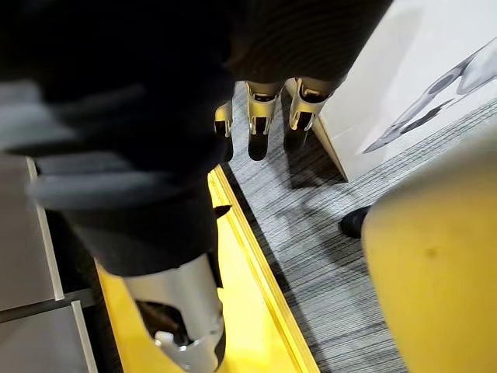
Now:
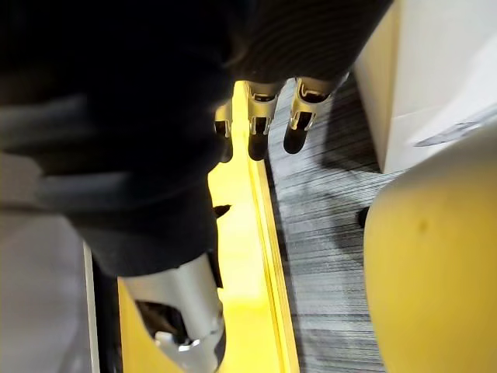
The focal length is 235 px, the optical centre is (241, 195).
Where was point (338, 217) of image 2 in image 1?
[323, 232]
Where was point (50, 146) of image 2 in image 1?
on the gripper
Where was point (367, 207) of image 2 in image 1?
[346, 216]
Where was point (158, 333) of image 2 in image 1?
on the gripper
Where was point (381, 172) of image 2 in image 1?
[346, 180]
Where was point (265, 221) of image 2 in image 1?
[254, 257]
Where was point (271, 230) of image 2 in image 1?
[263, 264]
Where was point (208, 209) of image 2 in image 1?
on the gripper
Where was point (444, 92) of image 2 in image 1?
[353, 112]
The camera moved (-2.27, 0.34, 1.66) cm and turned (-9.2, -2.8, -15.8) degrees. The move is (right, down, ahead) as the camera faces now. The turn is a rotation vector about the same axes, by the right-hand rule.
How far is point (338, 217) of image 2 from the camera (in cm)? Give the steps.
Match in image 1: (323, 232)
Lens distortion: small
With the camera's turn undone = (323, 232) rotated by (9.2, 2.8, 15.8) degrees = (326, 217)
Disparity in x = 326 - 338 = -12 px
Pixels from centre = 326 - 241 = 85 px
Depth = (focal length * move right - pixels from centre * move ahead) / disparity = (235 * (-2.27) - 85 * 1.66) / (-12) = (-533.45 - 141.1) / (-12) = -674.55 / (-12) = 56.2 cm
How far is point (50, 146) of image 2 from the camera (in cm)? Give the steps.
Match in image 1: it moves with the camera, so can't triangulate
Depth by eye ~ 4.9 cm
